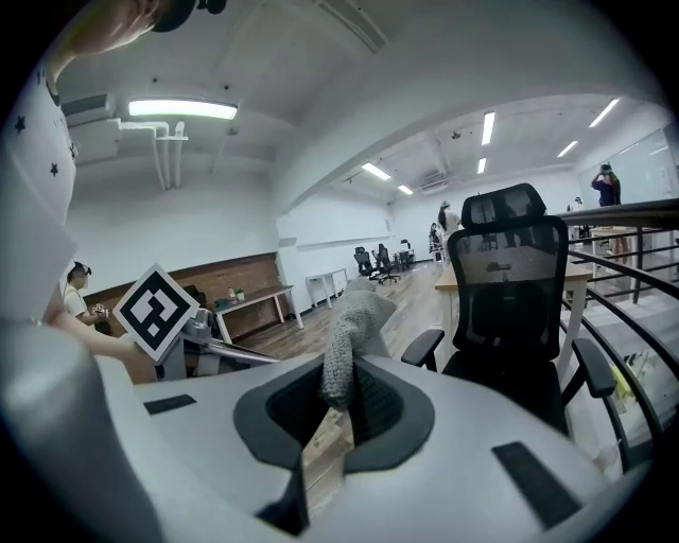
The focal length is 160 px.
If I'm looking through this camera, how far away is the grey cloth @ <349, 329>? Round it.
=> about 10cm
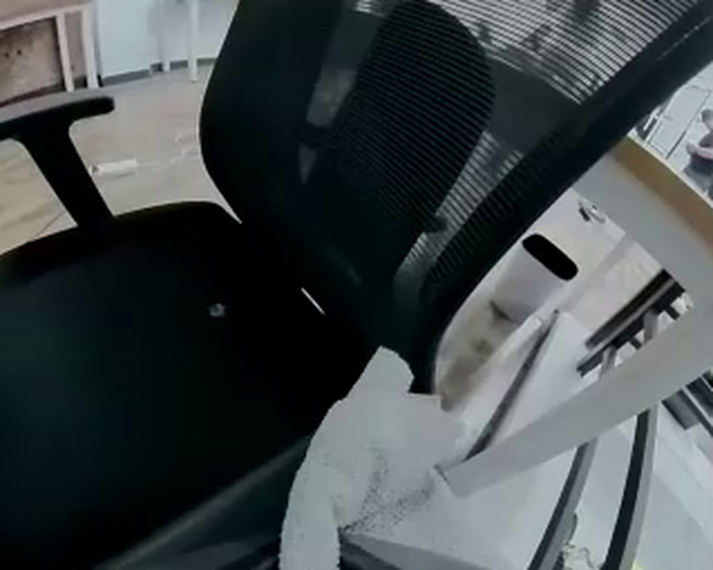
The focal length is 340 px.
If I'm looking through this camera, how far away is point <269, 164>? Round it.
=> about 38cm
